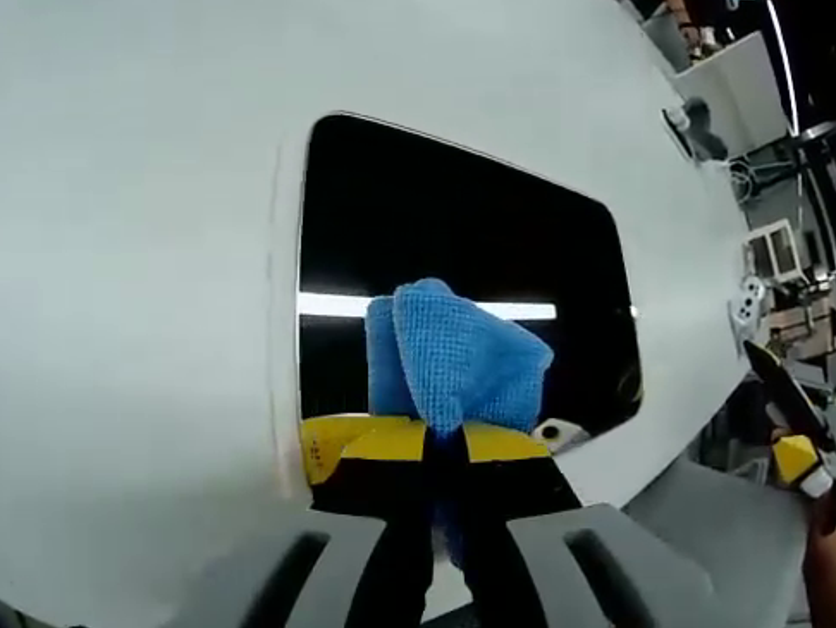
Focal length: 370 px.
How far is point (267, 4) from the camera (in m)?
0.146
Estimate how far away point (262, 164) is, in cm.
12.9
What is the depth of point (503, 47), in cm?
26.0
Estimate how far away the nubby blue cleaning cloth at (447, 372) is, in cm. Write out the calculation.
Real span ~ 4.4 cm
Edges: (422, 419), (482, 310)
Span in pixels = sqrt((482 - 422)**2 + (419 - 310)**2) = 124 px
Depth = focal length * real span / span in pixels = 370 * 4.4 / 124 = 13.1 cm
